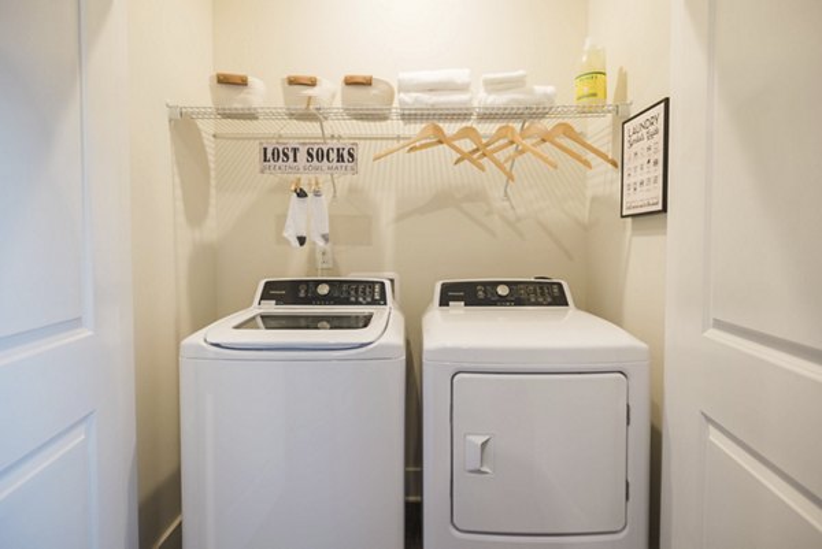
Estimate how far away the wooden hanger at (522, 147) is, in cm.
171.9
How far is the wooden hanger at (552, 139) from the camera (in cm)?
172.4
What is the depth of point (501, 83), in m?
1.693
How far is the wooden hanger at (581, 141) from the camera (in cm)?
170.2
